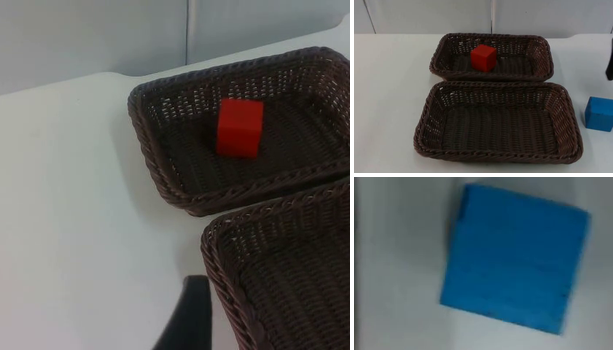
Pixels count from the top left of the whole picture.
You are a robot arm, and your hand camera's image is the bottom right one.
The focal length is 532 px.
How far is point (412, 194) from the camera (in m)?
0.261
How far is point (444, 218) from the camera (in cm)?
26.1
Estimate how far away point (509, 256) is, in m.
0.209
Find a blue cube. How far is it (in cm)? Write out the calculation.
Position in the image: (516, 258)
Opposite edges: (450, 240), (576, 273)
Apparent size = √((576 − 450)² + (273 − 240)²) = 130 px
Actual size ≈ 5.1 cm
Depth = focal length × actual size / apparent size = 532 × 5.1 / 130 = 20.9 cm
